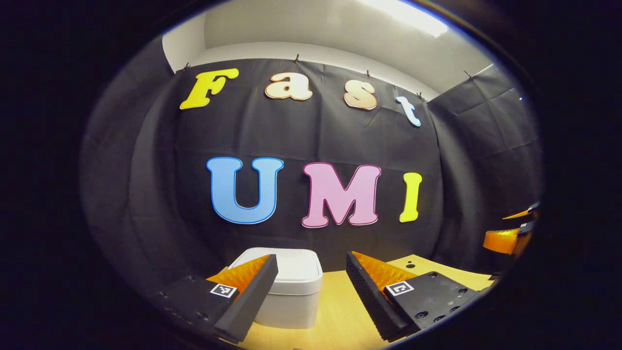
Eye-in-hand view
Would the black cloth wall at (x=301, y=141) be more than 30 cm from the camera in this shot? Yes
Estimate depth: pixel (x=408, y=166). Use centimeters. 70.3 cm
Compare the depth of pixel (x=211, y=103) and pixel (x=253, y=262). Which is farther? Pixel (x=211, y=103)
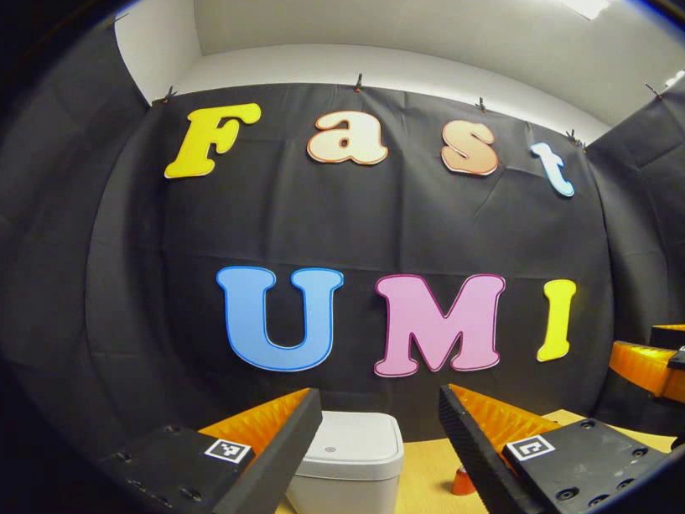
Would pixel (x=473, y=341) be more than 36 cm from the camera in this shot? Yes
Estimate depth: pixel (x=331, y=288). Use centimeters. 66.2 cm
